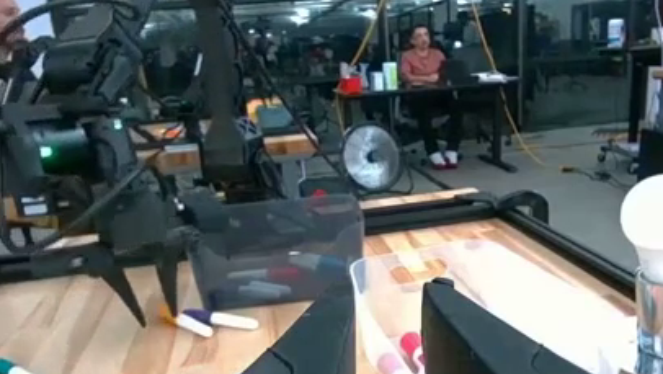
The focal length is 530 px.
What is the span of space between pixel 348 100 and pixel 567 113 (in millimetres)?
2021

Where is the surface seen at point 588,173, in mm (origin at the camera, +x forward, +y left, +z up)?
(3937, -1936, 97)

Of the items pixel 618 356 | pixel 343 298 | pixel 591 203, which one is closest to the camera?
pixel 343 298

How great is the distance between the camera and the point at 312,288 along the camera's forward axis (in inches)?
22.70

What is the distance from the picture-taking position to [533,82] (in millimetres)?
4357

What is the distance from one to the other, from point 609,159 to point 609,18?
1143 millimetres

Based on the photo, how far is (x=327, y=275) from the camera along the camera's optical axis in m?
0.579

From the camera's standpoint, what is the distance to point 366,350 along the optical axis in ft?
1.538

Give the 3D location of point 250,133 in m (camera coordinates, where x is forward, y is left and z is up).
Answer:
(0.710, 0.106, 0.070)

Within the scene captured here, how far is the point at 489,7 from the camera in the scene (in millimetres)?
4146

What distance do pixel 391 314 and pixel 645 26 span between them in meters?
4.368

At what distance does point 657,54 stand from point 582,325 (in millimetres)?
3889

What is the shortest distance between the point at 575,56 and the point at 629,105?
0.666 m

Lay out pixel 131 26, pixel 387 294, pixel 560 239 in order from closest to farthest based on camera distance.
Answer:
pixel 131 26 → pixel 387 294 → pixel 560 239

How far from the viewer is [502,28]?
419.5 cm

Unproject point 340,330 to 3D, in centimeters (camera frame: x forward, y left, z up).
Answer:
(7.9, -0.1, -2.2)

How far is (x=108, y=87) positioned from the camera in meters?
0.480

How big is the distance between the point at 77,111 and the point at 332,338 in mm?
457

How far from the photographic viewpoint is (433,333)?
0.093 metres

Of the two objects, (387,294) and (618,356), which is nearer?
(618,356)

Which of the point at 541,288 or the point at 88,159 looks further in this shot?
the point at 541,288

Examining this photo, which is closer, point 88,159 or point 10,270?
point 88,159

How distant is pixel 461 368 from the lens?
0.079m
